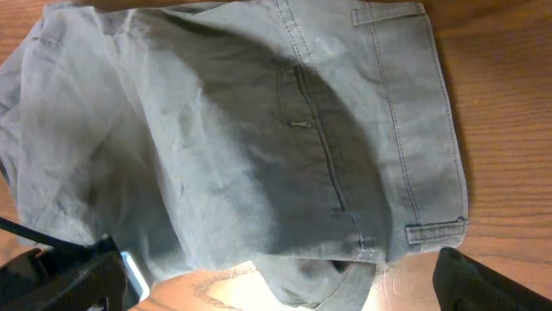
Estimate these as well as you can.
[INFO] the point at (187, 120) depth estimate: 20.8 cm
[INFO] the point at (5, 146) depth estimate: 36.6 cm
[INFO] the point at (407, 56) depth estimate: 22.6 cm
[INFO] the point at (541, 165) depth estimate: 21.5 cm
[INFO] the point at (442, 262) depth estimate: 9.2 cm
[INFO] the point at (72, 231) depth estimate: 33.2 cm
[INFO] depth at the point at (199, 283): 32.0 cm
